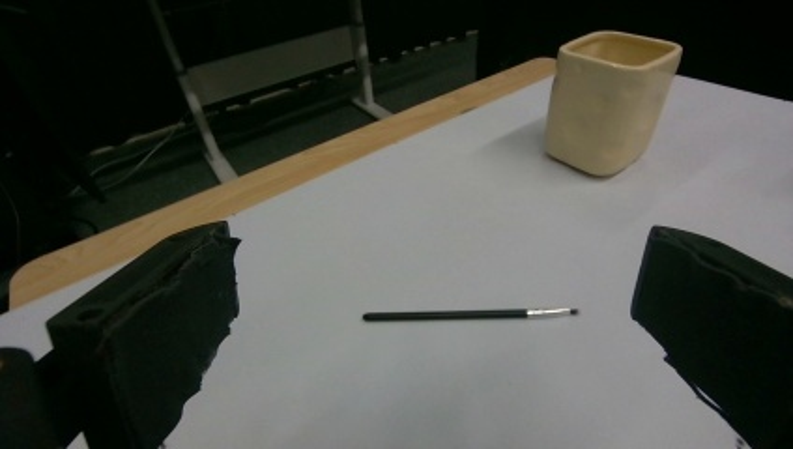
(1) Teleop here, how wide is the cup so I can set the jaws?
Solution: 9.8cm
(2) Can you tell how far the cup is from the camera?
Solution: 37.2cm
(3) Whats the length of the cup
Solution: 14.0cm
